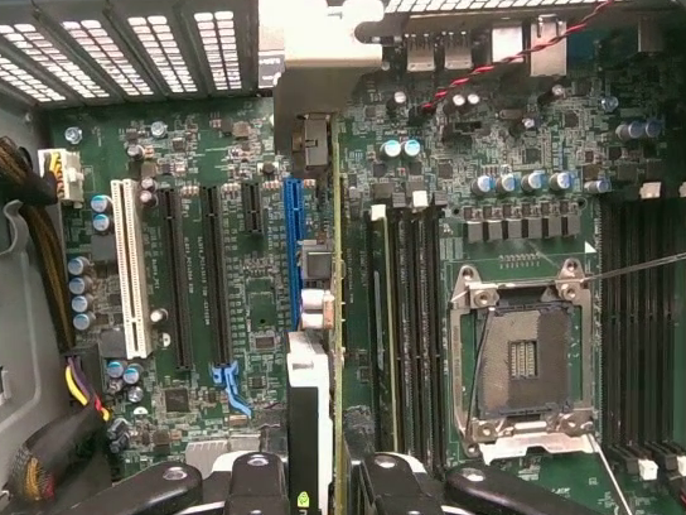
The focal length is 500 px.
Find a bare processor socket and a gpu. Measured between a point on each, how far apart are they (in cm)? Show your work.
Bare processor socket: pixel (523, 361), depth ≈ 26.2 cm
Gpu: pixel (308, 402), depth ≈ 12.5 cm
Difference across the image ≈ 12.2 cm
Depth difference = 26.2 − 12.5 = 13.7 cm
Straight-line distance = √(difference across the image² + depth difference²) = √(12.2² + 13.7²) = 18.3 cm
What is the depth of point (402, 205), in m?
0.232
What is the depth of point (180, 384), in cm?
25.5
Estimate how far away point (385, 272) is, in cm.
24.3
